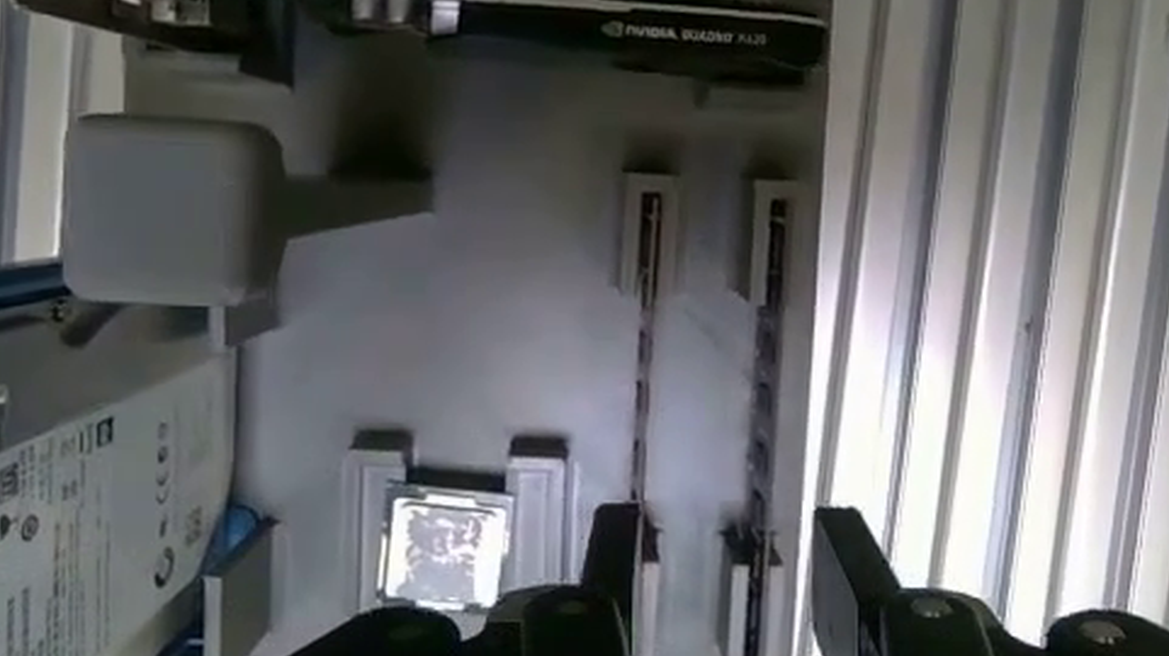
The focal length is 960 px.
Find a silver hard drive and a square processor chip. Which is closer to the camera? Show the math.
Silver hard drive: pixel (52, 567), depth ≈ 19.7 cm
Square processor chip: pixel (441, 543), depth ≈ 27.9 cm
Compare the depths: 19.7 < 27.9
Closer: silver hard drive
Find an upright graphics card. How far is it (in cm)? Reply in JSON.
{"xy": [589, 15], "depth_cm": 20.9}
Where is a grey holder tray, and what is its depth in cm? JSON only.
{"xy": [467, 302], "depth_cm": 28.5}
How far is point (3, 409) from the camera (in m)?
0.179
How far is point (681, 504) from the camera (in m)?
0.293
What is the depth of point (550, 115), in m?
0.282
